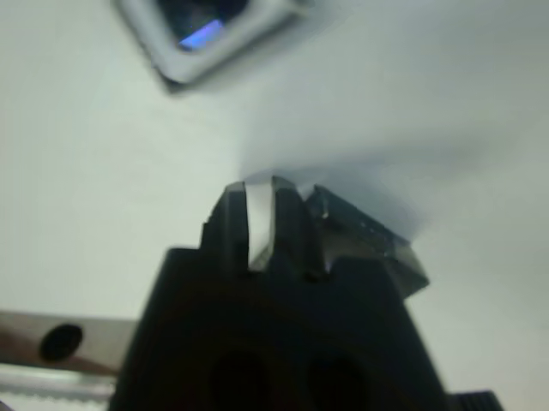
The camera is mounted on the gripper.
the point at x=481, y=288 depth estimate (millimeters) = 147
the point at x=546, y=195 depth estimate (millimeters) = 113
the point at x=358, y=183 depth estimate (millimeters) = 130
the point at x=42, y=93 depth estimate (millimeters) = 122
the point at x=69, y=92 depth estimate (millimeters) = 120
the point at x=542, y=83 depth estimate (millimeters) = 91
